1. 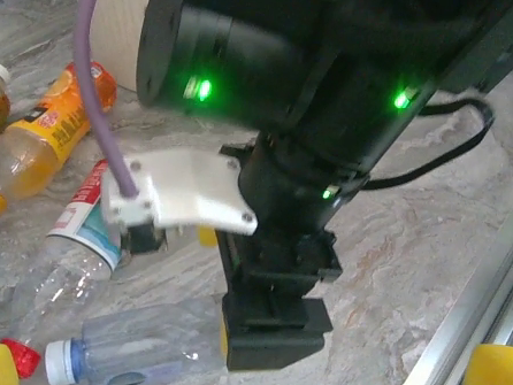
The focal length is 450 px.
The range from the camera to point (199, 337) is 37.4 centimetres.
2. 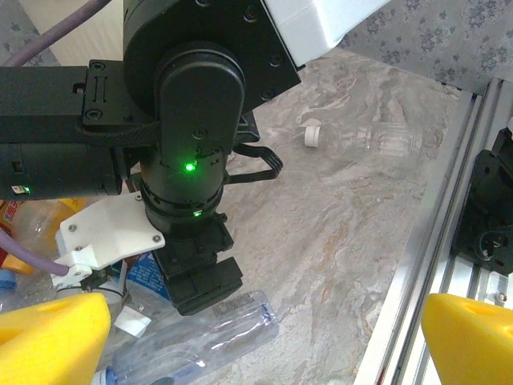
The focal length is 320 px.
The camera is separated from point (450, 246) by 40.6 centimetres.
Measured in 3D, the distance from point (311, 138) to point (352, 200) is 10.9 centimetres.
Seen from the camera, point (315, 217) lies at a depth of 42.4 centimetres.
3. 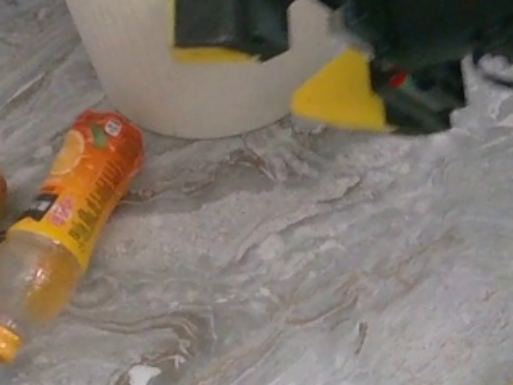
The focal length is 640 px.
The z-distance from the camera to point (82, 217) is 44.7 centimetres.
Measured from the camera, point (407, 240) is 48.1 centimetres away.
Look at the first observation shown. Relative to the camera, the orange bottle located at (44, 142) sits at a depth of 42.1 centimetres.
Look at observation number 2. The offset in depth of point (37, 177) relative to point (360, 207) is -27.3 centimetres.
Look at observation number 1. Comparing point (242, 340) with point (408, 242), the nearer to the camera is point (242, 340).
